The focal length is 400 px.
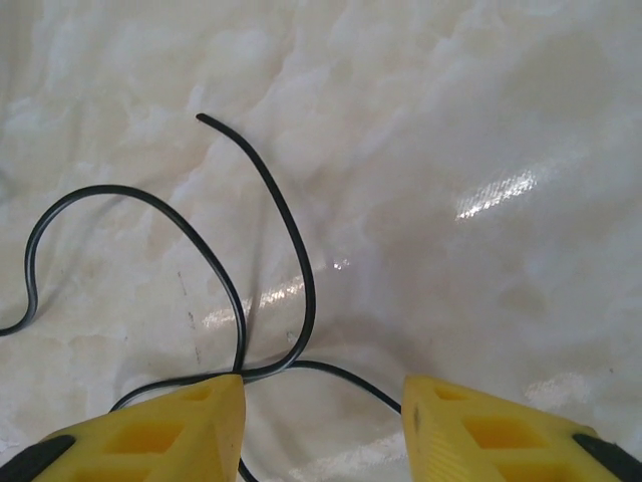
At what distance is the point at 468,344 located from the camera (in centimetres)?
13.4

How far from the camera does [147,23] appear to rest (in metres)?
0.150

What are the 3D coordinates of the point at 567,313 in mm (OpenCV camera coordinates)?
(80, 22, 127)

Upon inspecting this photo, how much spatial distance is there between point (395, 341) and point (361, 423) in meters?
0.033

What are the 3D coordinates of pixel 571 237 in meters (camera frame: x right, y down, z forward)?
(0.080, -0.002, 0.125)

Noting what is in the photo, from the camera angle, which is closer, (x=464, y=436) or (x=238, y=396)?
(x=464, y=436)

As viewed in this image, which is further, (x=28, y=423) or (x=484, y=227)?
(x=28, y=423)

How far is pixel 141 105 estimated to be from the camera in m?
0.153

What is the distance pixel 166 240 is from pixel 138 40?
3.08 inches

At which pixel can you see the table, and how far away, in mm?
[482, 121], 128 mm

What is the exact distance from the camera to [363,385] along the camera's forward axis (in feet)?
0.461

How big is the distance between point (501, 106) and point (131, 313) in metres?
0.158

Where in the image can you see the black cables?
[275,190]

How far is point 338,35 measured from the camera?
0.445ft

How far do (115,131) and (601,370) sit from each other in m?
0.195

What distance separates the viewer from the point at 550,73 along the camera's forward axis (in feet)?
0.403

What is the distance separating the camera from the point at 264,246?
147 millimetres

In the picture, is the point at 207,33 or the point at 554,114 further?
the point at 207,33

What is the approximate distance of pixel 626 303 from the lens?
0.123 metres
